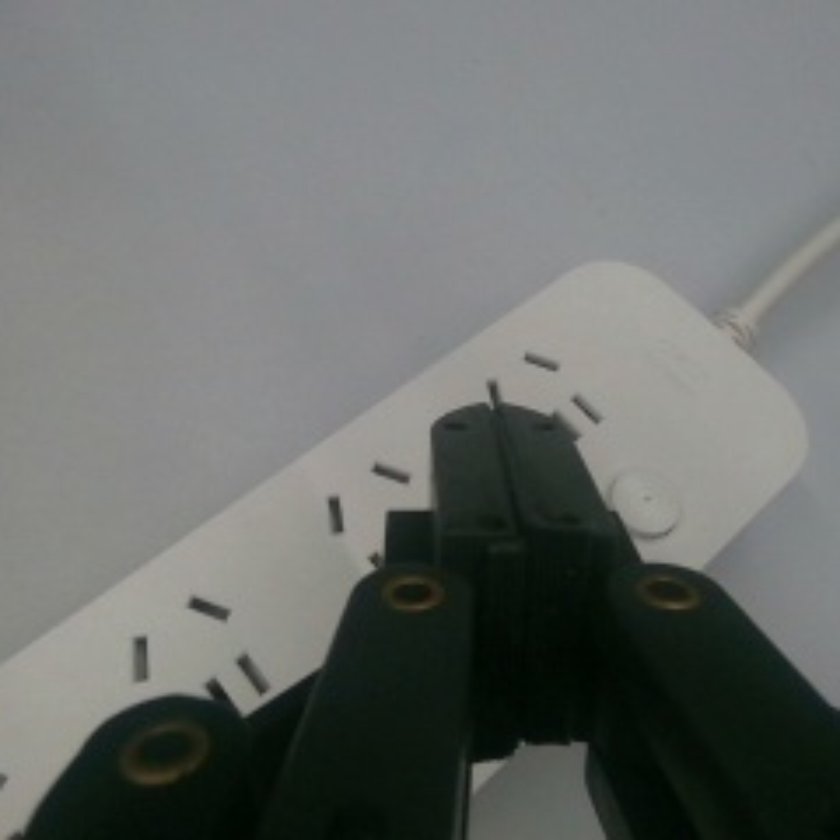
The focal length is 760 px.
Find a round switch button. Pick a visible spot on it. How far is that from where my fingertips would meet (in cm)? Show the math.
Where the fingertips would meet: at (468, 464), depth: about 11.2 cm
Round switch button: at (649, 509), depth: about 14.9 cm
Forward = object depth - fingertip depth = 14.9 - 11.2 = 3.7 cm
Right of the fingertips: about 3.8 cm
Down from the fingertips: about 1.1 cm
Straight-line distance = sqrt(forward^2 + right^2 + down^2) = sqrt(3.7^2 + 3.8^2 + 1.1^2) = 5.4 cm
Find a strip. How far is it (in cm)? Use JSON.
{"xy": [246, 561], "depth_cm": 14.0}
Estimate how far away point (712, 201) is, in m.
0.234
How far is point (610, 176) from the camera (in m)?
0.236
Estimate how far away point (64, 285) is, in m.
0.201
